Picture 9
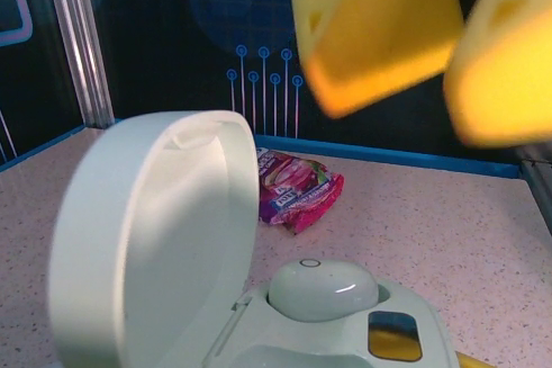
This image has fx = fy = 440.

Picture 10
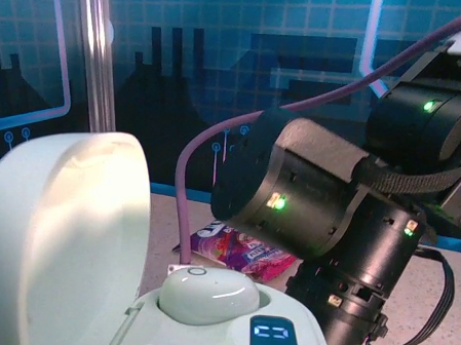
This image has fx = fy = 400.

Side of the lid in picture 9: left.
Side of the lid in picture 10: left.
